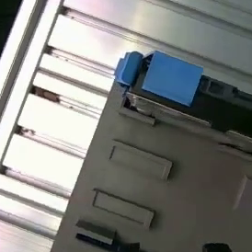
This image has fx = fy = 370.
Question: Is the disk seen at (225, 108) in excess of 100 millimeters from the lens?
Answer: Yes.

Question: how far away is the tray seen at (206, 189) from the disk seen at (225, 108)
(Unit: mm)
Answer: 159

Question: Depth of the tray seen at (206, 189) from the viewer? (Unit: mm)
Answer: 326

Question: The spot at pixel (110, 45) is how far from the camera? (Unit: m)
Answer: 0.343

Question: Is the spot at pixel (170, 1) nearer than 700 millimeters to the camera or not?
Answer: Yes.

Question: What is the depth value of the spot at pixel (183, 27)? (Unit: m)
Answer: 0.340

